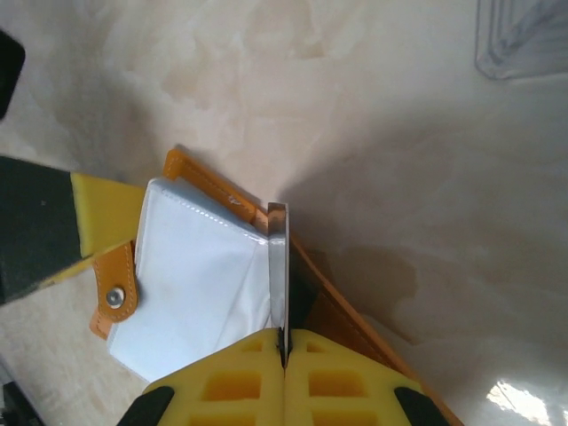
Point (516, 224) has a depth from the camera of 86 mm.
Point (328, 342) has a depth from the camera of 82 mm.
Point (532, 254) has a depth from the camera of 85 mm.
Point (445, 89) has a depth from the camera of 92 mm.
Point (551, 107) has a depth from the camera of 79 mm.
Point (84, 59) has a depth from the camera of 204 mm.
